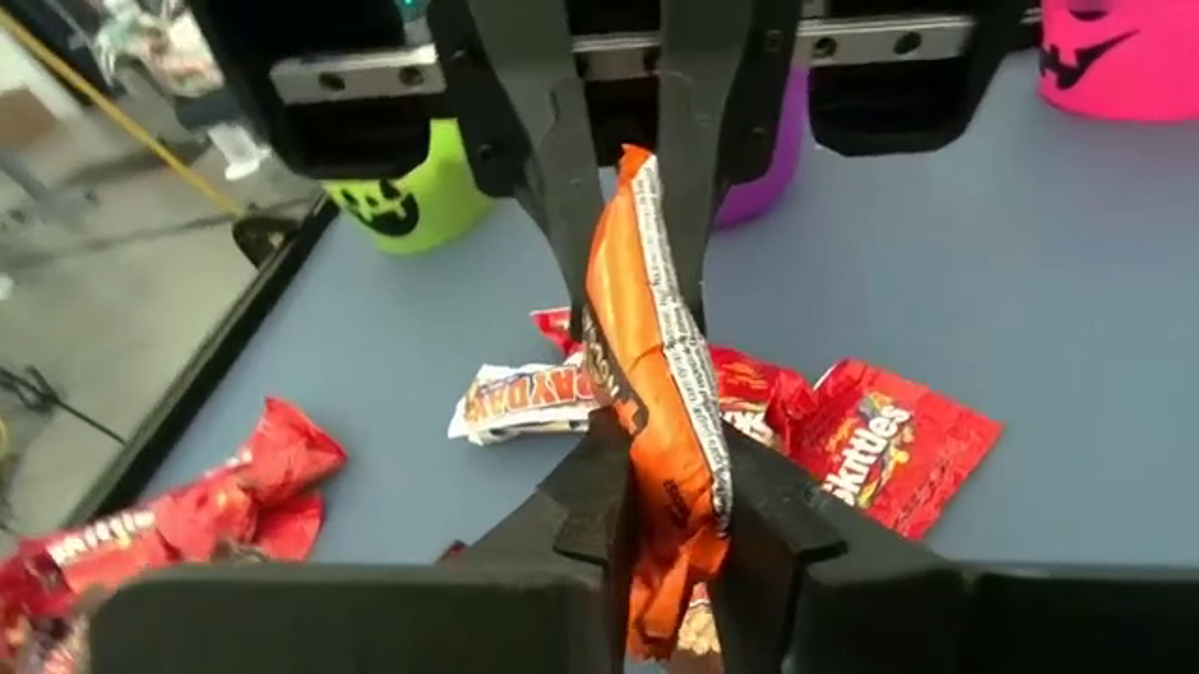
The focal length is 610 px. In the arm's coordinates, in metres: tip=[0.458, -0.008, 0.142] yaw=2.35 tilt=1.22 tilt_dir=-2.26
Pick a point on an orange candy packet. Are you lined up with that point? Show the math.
Orange candy packet: pixel (656, 356)
Going straight down, the gripper lands at: (660, 449)
Error right in the picture: about 0.005 m
Error up in the picture: about -0.002 m
Picture right, in the arm's axes = (cos(yaw), sin(yaw)) = (cos(2.35), sin(2.35)) = (-0.703, 0.711)
Picture up, in the arm's axes = (-sin(yaw), cos(yaw)) = (-0.711, -0.703)
Move = error right * picture right + error up * picture up = 0.005 * (-0.703, 0.711) + (-0.002) * (-0.711, -0.703) = (-0.002, 0.005) m
Target = tip + move = (0.458, -0.008) + (-0.002, 0.005) = (0.456, -0.003) m
Length of the move = sqrt((-0.002)^2 + 0.005^2) = 0.005 m
Lined up (within 0.02 m)? 0.005 < 0.02, so yes
